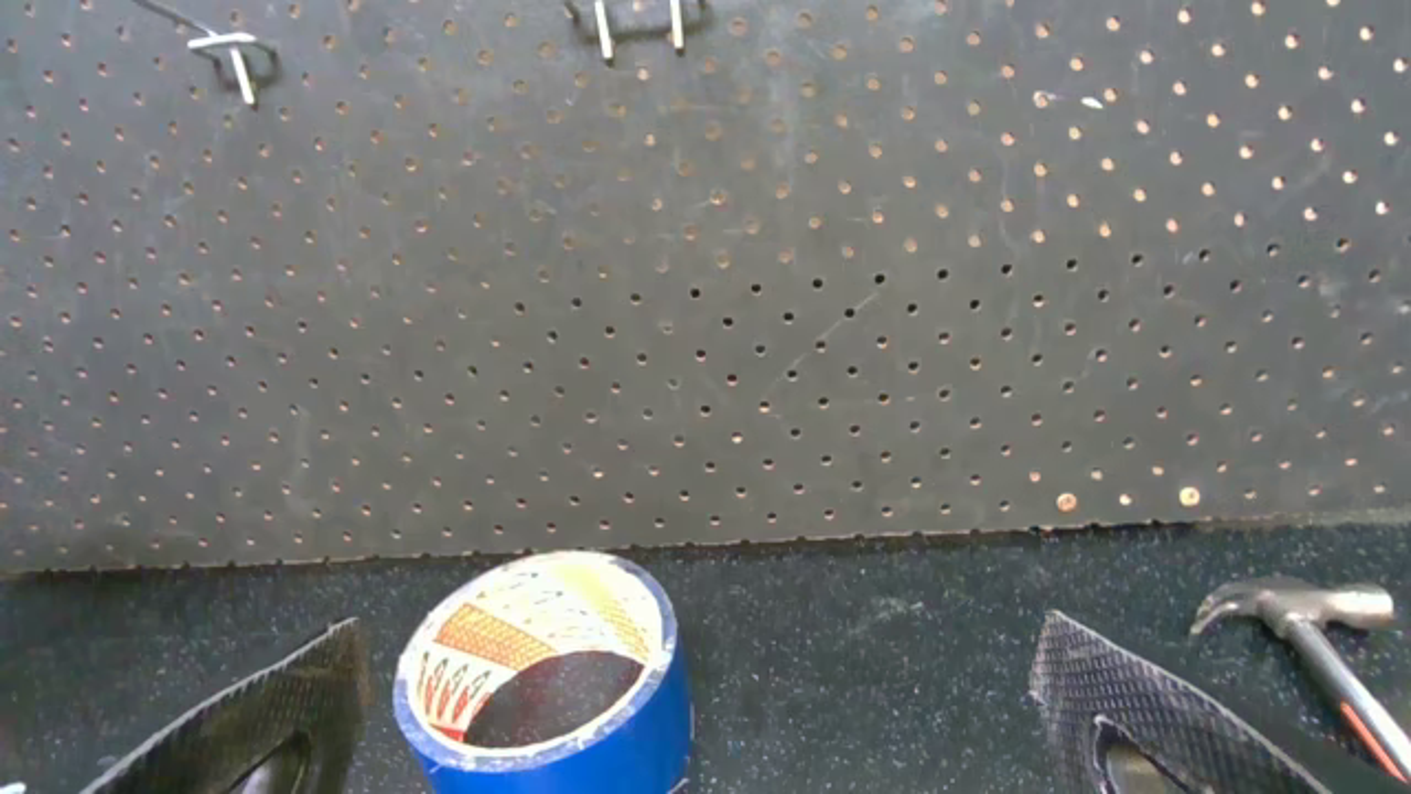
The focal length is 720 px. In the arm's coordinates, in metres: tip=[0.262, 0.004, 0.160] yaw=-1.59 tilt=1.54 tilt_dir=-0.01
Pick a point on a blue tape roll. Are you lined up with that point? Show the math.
Blue tape roll: at (541, 676)
Where the gripper would land if lowered straight down: below the image
Gap right in the image ≈ -0.082 m
Gap up in the image ≈ 0.120 m
Image right, in the arm's axes = (cos(yaw), sin(yaw)) = (cos(-1.59), sin(-1.59)) = (-0.019, -1.000)
Image up, in the arm's axes = (-sin(yaw), cos(yaw)) = (1.000, -0.019)
Move = gap right · image right + gap up · image up = -0.082 · (-0.019, -1.000) + 0.120 · (1.000, -0.019) = (0.122, 0.080) m
Target = tip + move = (0.262, 0.004) + (0.122, 0.080) = (0.384, 0.084) m
Distance to move = √(0.122² + 0.080²) = 0.146 m
Lined up (within 0.02 m)? 0.146 ≥ 0.02, so no
